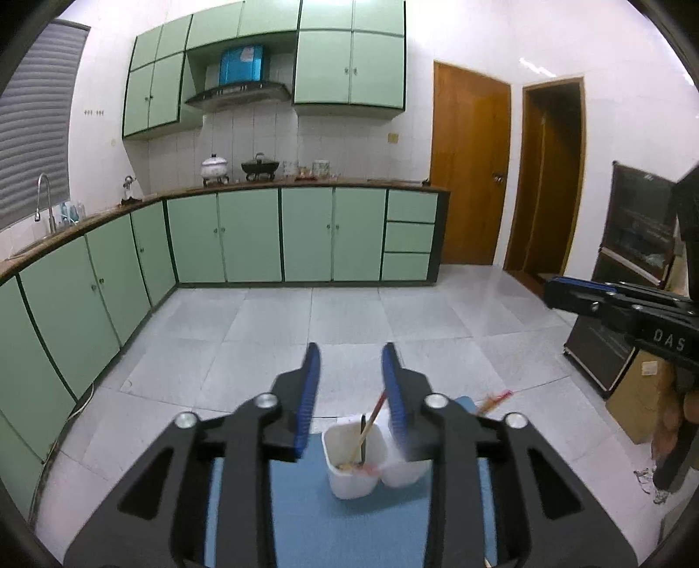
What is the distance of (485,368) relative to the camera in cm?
126.6

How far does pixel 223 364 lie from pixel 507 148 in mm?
3045

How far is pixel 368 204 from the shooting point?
5.928 feet

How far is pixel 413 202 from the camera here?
181.8 centimetres

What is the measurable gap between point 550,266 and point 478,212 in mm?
1229

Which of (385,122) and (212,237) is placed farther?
(385,122)

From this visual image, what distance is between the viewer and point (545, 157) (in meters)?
2.00

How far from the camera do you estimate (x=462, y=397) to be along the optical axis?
50.1 cm

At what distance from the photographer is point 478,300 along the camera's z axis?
6.408 ft

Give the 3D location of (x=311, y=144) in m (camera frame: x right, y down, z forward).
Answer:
(-0.344, -1.215, 2.061)

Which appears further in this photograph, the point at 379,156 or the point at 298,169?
the point at 379,156

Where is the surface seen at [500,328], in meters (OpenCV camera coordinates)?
(1.012, 0.286, 1.606)

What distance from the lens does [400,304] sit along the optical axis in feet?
6.10

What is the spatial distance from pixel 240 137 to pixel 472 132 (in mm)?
2158

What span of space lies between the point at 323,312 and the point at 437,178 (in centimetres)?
161.8

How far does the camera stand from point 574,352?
1194mm

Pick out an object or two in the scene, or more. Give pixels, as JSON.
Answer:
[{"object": "cardboard box", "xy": [634, 393]}, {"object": "red-tipped chopstick", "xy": [371, 421]}, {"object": "blue mat", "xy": [350, 524]}, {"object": "white two-compartment utensil holder", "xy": [356, 459]}]

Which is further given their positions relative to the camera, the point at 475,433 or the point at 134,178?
the point at 134,178
